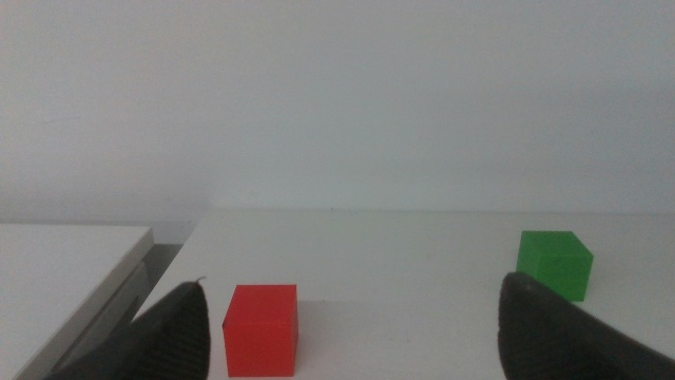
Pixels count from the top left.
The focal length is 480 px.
**Find the distance between pixel (232, 222) and the camera. I need it in millimeters.**
Approx. 627 millimetres.

**Which is farther from the spot the photo was taken from, pixel (371, 201) or the red cube at pixel (259, 329)?**
Pixel (371, 201).

**What's the depth of the green cube at pixel (554, 263) in this frame in millimeters?**
Approx. 441 millimetres.

**i need the depth for pixel (299, 187)
I need it in millimeters.**
Approx. 651 millimetres.

**Who's farther from the camera here, pixel (156, 299) or pixel (274, 160)?**
Pixel (274, 160).

